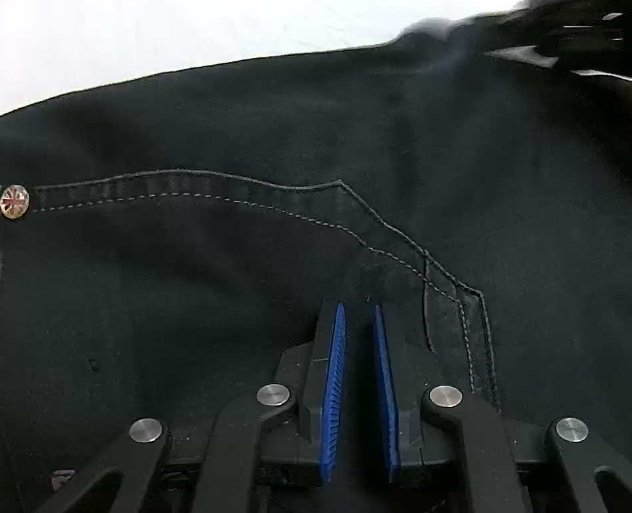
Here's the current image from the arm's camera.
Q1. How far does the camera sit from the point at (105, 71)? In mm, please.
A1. 236 millimetres

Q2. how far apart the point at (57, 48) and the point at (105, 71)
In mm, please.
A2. 61 millimetres

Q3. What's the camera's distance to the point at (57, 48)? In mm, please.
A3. 238 millimetres

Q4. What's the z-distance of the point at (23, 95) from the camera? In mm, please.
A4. 213 millimetres

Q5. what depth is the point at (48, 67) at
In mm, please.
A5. 228 millimetres

